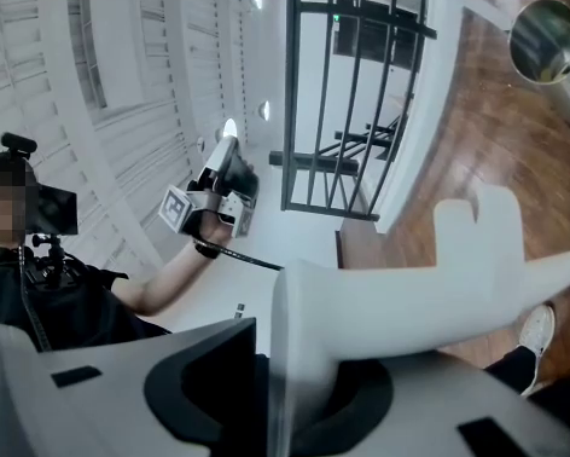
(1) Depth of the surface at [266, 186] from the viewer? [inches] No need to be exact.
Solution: Roughly 162 in.
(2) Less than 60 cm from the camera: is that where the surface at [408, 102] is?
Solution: no
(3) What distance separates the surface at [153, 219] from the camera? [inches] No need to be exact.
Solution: Roughly 95 in.
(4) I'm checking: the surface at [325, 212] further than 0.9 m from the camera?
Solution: yes
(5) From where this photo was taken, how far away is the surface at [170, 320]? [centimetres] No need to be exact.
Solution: That's 200 cm.
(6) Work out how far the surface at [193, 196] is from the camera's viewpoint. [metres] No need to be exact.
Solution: The camera is 0.27 m from the surface at [193, 196].
